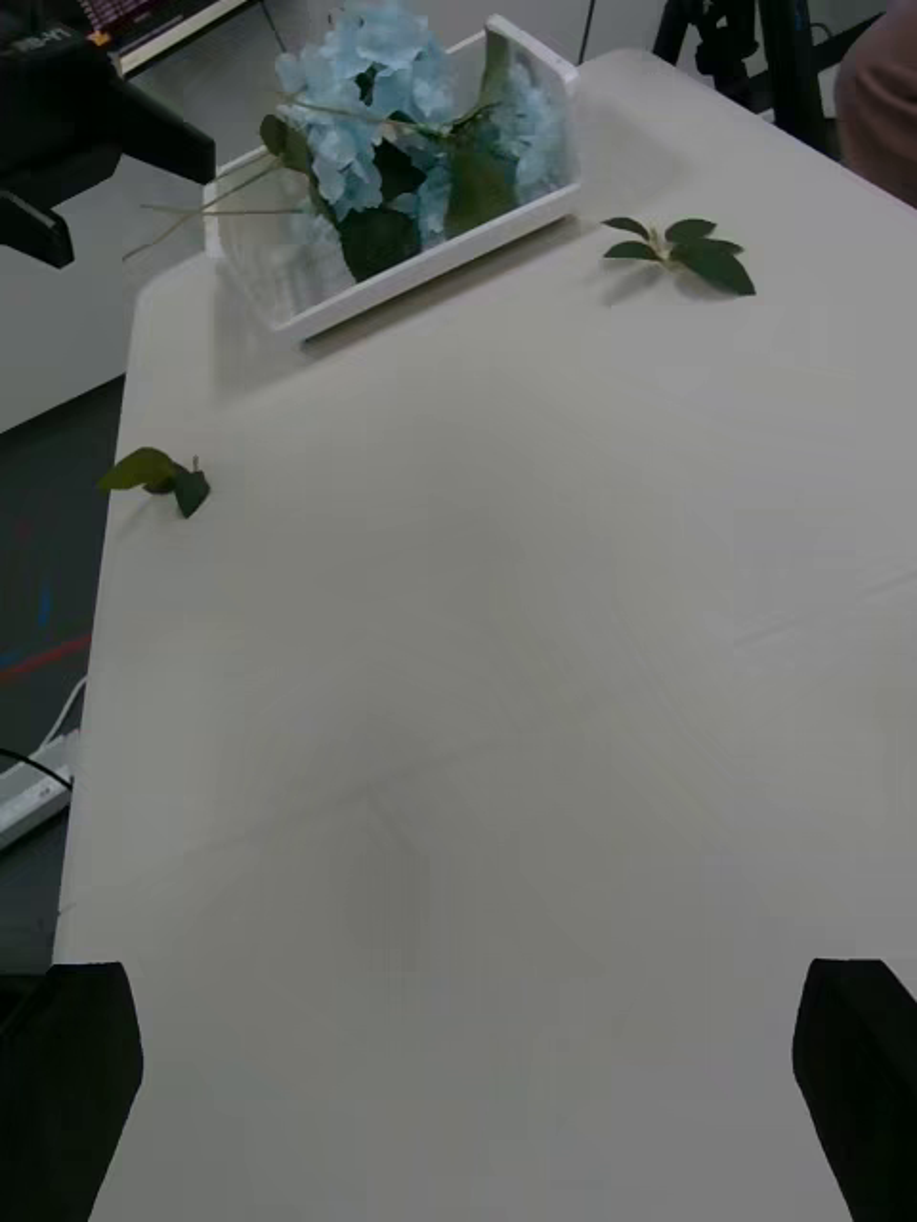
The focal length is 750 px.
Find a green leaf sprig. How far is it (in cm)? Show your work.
Position in the image: (148, 468)
Opposite edges: (117, 462), (209, 494)
Size in pixels = √((209 − 117)² + (494 − 462)²) = 97 px
Real size ≈ 8.4 cm
Distance = focal length × real size ÷ size in pixels = 750 × 8.4 ÷ 97 = 64.9 cm
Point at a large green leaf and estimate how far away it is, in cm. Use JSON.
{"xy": [367, 243], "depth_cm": 75.3}
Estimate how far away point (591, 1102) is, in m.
0.310
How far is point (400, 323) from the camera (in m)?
0.733
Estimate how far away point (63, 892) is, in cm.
46.6
